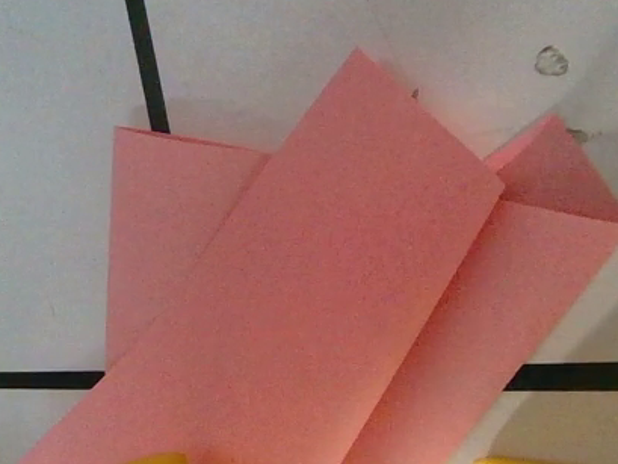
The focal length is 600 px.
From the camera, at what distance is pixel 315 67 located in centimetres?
8.8

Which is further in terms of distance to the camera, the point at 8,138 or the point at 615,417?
the point at 8,138

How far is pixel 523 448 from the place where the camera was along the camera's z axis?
0.083 m

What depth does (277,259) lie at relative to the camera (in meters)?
0.090

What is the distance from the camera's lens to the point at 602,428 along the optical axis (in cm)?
7.8

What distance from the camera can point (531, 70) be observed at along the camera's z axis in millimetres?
76

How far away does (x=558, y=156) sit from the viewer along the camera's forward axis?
7.5 centimetres

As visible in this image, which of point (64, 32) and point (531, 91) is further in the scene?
point (64, 32)

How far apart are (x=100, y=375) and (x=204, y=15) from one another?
7.2cm

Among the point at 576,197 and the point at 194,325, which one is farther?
the point at 194,325

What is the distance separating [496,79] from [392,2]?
0.70 inches

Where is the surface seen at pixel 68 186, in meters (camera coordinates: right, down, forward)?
(-0.046, -0.009, 0.114)

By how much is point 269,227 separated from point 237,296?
0.012 m

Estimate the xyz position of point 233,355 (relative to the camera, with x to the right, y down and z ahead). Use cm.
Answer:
(-1.2, 2.0, 9.3)

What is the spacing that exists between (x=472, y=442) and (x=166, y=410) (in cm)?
5.0

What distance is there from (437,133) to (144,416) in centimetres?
6.8

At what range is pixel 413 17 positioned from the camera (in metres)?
0.081

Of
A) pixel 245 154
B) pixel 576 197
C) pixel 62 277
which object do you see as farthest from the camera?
pixel 62 277

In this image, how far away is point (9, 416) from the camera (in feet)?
0.442

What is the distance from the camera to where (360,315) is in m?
0.083

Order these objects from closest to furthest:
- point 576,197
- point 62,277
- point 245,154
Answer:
point 576,197
point 245,154
point 62,277

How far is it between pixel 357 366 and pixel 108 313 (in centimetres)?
5.3

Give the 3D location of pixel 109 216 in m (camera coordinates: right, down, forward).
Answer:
(-0.037, -0.003, 0.111)
